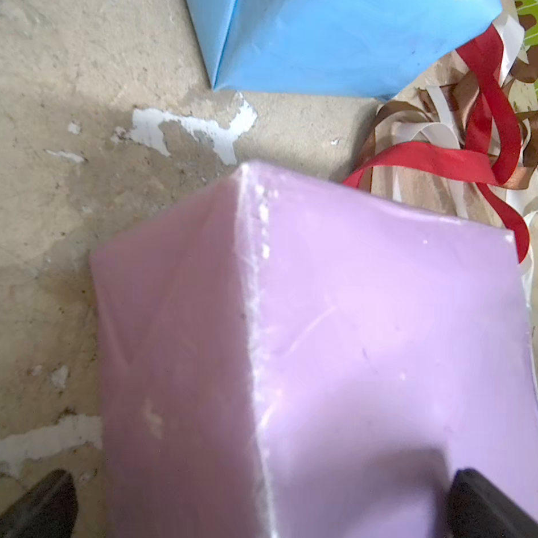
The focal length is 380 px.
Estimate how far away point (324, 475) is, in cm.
6.8
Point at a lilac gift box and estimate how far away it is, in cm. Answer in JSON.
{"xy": [317, 345], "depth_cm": 7.1}
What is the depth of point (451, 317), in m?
0.104
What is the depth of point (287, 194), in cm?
7.1
